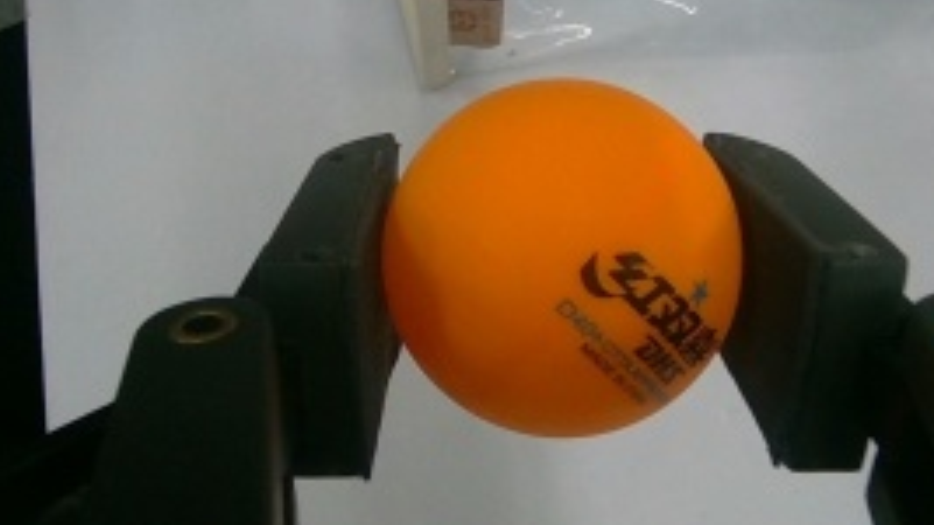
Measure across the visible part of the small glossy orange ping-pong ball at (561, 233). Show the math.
Actual size: about 4.3 cm
Opposite edges: (561, 82), (561, 435)
Size in pixels = 435 - 82 = 353 px
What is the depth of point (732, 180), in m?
0.10
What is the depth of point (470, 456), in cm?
26.4
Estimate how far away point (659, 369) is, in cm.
8.6
